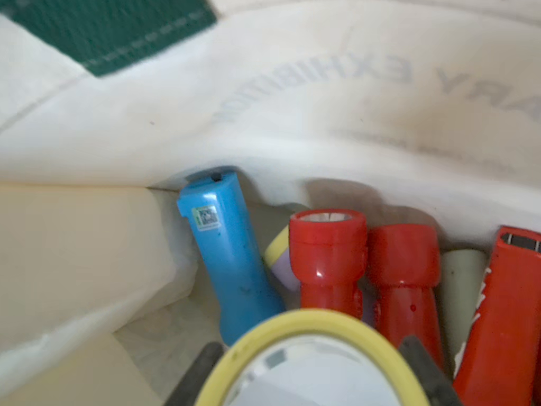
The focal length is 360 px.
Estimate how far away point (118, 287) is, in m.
0.16
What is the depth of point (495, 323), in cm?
17.3
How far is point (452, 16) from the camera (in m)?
0.08
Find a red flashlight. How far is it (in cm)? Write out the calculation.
Pixel: (325, 233)
Endpoints: (291, 261), (365, 264)
Apparent size = √((365 - 291)² + (264 - 261)²) = 74 px
Real size ≈ 4.1 cm
Distance = focal length × real size / apparent size = 360 × 4.1 / 74 = 19.9 cm
